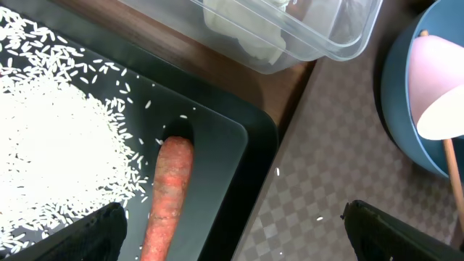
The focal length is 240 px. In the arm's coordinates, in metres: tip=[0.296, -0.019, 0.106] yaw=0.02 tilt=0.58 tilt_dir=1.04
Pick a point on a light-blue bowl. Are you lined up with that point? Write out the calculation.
Light-blue bowl: at (440, 20)
Spot straight below the gripper: (193, 177)
Offset right in the picture ≈ 0.281 m
Offset up in the picture ≈ 0.168 m
Picture right, in the arm's axes = (cos(yaw), sin(yaw)) = (cos(0.02), sin(0.02)) = (1.000, 0.020)
Picture up, in the arm's axes = (-sin(yaw), cos(yaw)) = (-0.020, 1.000)
Move = offset right × picture right + offset up × picture up = 0.281 × (1.000, 0.020) + 0.168 × (-0.020, 1.000) = (0.278, 0.174) m
New position = tip + move = (0.296, -0.019) + (0.278, 0.174) = (0.574, 0.155) m
Length of the move = √(0.278² + 0.174²) = 0.328 m
Lined up (within 0.02 m)? 0.328 ≥ 0.02, so no
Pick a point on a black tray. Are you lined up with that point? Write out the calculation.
Black tray: at (230, 130)
Spot straight below the gripper: (193, 177)
Offset right in the picture ≈ 0.037 m
Offset up in the picture ≈ 0.037 m
Picture right, in the arm's axes = (cos(yaw), sin(yaw)) = (cos(0.02), sin(0.02)) = (1.000, 0.020)
Picture up, in the arm's axes = (-sin(yaw), cos(yaw)) = (-0.020, 1.000)
Move = offset right × picture right + offset up × picture up = 0.037 × (1.000, 0.020) + 0.037 × (-0.020, 1.000) = (0.036, 0.038) m
New position = tip + move = (0.296, -0.019) + (0.036, 0.038) = (0.332, 0.019) m
Length of the move = √(0.036² + 0.038²) = 0.052 m
Lined up (within 0.02 m)? 0.052 ≥ 0.02, so no
